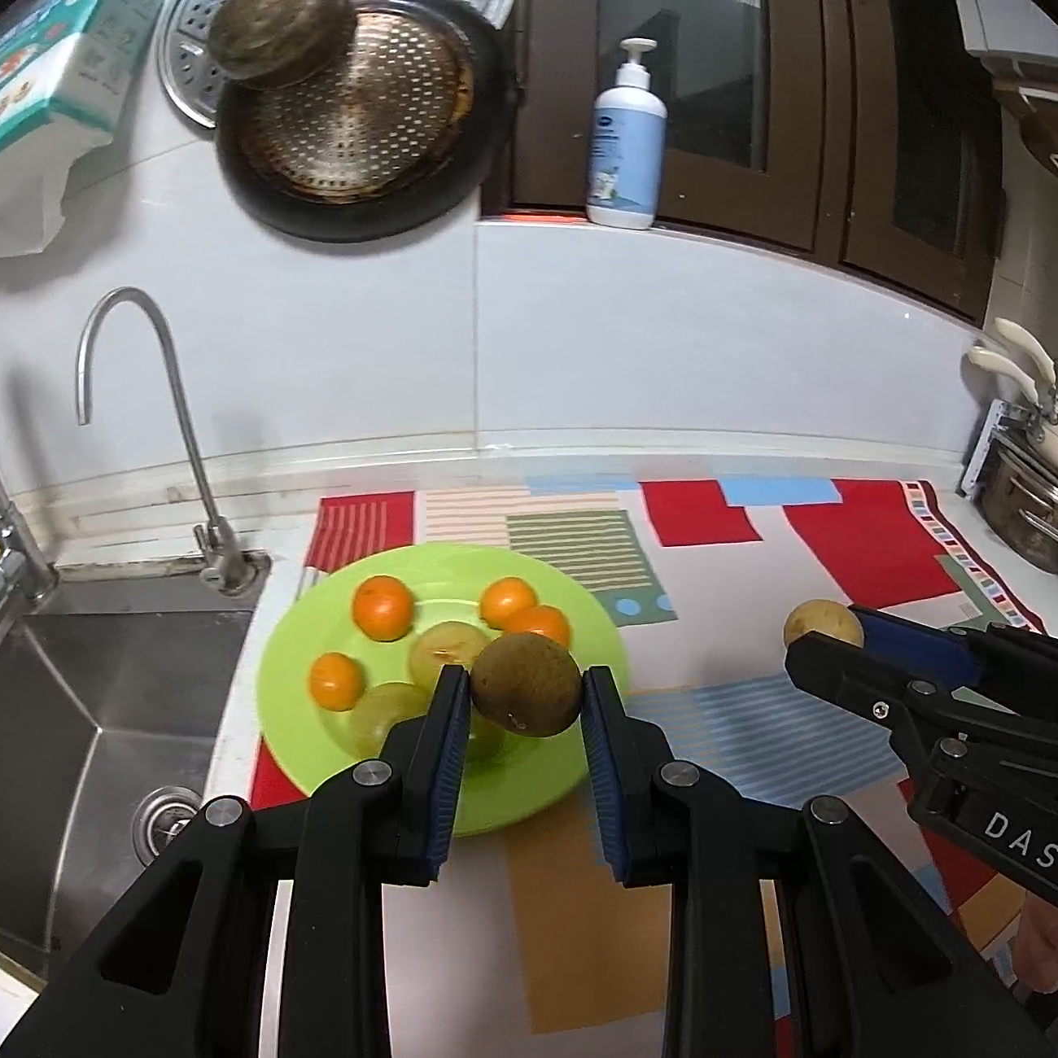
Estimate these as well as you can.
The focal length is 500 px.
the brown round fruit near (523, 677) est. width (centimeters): 2.6
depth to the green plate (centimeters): 35.5
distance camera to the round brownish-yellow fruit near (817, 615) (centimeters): 14.2
